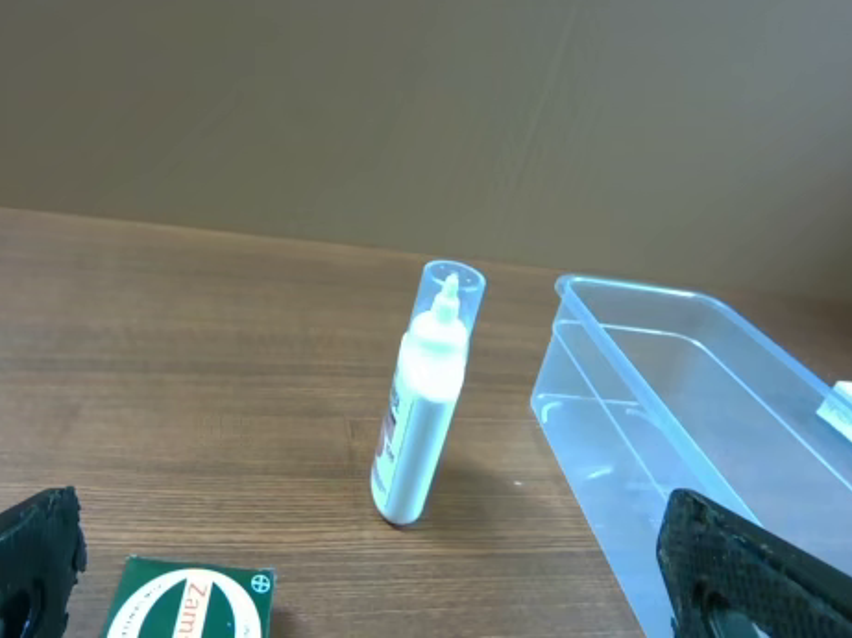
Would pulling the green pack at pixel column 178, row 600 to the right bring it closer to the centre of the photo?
yes

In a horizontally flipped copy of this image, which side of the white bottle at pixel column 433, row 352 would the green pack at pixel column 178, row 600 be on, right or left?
right

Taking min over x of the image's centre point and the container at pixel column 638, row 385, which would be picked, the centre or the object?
the centre

